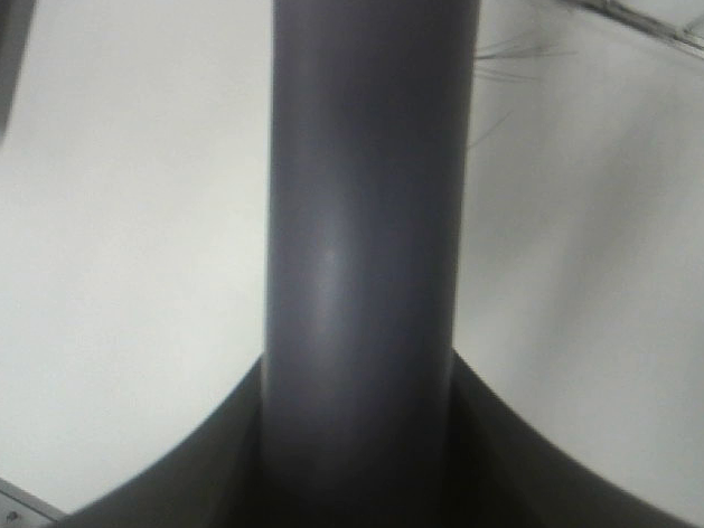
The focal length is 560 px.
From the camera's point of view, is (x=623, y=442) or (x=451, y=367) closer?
(x=451, y=367)

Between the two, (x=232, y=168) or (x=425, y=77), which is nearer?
(x=425, y=77)

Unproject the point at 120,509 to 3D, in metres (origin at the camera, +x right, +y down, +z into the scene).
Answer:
(-0.026, 0.028, 0.065)

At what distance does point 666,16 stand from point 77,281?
13.65 inches

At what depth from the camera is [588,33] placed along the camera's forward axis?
0.926 ft

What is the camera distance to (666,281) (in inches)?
11.52

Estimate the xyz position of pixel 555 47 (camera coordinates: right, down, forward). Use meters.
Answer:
(0.104, -0.111, 0.285)

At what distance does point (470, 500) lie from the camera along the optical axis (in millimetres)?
82

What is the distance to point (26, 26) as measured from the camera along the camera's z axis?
30.8cm

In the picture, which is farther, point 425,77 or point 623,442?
point 623,442

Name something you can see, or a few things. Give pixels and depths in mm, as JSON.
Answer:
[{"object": "brush handle", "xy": [364, 243], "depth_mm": 80}]

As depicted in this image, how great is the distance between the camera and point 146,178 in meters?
0.315

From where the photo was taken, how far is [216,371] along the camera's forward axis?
0.325 meters

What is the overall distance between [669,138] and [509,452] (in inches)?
10.38

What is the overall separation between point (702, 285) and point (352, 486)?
0.904 feet

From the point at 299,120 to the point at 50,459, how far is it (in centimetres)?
34.5

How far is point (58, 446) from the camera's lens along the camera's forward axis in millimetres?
343

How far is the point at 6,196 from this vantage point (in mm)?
324
